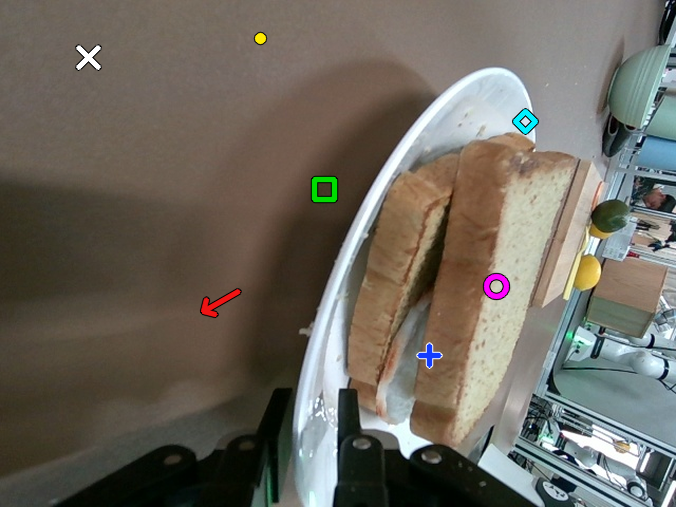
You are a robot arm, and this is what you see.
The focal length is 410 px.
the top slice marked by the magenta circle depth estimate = 0.16 meters
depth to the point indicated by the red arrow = 0.12 meters
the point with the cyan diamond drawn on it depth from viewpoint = 0.21 meters
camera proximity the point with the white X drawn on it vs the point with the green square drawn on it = the point with the white X drawn on it
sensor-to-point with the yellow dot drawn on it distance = 0.11 meters
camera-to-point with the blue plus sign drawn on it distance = 0.16 meters
